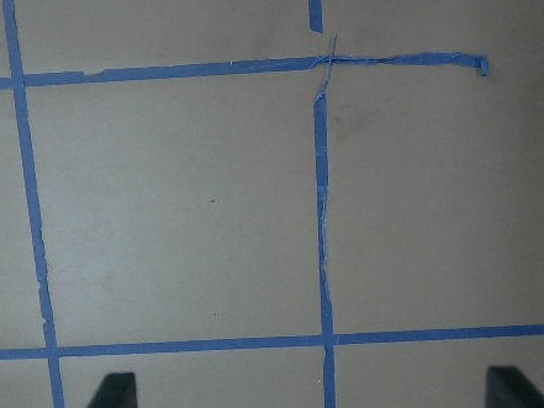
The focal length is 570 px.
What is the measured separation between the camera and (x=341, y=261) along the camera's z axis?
499 millimetres

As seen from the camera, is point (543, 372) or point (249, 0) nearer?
point (249, 0)

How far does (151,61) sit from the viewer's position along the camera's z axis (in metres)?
0.462

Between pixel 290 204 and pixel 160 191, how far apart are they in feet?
0.363

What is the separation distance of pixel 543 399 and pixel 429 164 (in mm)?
365

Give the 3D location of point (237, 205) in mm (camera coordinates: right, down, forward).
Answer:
(-29, 1, 488)

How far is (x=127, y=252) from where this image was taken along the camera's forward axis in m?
0.498

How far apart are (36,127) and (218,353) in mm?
252

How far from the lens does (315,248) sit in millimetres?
496

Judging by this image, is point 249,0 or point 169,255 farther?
point 169,255

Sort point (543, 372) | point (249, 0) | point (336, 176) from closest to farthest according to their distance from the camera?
point (249, 0) → point (336, 176) → point (543, 372)

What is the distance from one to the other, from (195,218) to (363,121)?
0.537 ft

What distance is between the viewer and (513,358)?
51.8cm

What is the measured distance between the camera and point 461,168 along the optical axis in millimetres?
480

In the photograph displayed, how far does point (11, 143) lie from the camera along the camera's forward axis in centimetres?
47.7

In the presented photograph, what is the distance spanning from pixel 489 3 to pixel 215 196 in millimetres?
271

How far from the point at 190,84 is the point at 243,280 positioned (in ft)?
0.572

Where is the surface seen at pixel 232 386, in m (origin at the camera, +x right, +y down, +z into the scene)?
(-0.036, 0.165, 0.526)

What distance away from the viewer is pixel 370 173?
481 mm

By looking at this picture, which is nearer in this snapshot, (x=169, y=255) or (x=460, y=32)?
(x=460, y=32)

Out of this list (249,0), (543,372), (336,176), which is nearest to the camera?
(249,0)

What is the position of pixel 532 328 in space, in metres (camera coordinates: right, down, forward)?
(0.229, 0.109, 0.512)

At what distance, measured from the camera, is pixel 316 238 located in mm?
494
